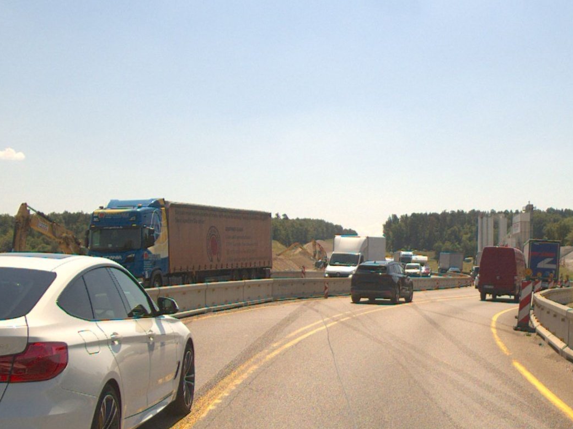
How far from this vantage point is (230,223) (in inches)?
1769

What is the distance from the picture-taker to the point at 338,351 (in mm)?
15452

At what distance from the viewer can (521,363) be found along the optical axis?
45.9 ft

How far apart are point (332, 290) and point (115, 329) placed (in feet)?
114

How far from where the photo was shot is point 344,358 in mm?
14132

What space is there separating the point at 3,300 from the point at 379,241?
50.7 m

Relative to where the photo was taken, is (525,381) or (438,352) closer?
(525,381)

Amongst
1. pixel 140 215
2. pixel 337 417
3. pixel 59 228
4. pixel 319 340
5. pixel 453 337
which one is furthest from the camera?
pixel 59 228

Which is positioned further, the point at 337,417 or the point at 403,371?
the point at 403,371

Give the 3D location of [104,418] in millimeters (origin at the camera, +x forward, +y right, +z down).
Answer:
(5749, -1158, 1248)

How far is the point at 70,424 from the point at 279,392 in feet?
18.1

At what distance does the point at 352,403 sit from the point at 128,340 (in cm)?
383

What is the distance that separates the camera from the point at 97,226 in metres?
36.6

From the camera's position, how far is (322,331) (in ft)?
64.1

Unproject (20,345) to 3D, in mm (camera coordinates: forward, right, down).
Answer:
(4774, -1390, 657)

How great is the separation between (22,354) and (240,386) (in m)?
6.35

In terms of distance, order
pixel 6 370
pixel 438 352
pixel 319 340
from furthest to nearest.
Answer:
pixel 319 340 → pixel 438 352 → pixel 6 370

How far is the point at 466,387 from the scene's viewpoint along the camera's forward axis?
1115 cm

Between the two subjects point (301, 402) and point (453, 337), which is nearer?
point (301, 402)

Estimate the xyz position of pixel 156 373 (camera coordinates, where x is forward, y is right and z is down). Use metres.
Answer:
(7.20, -1.04, 1.21)

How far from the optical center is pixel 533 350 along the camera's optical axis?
16061 millimetres

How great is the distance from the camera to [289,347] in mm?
15932

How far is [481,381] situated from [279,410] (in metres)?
3.73
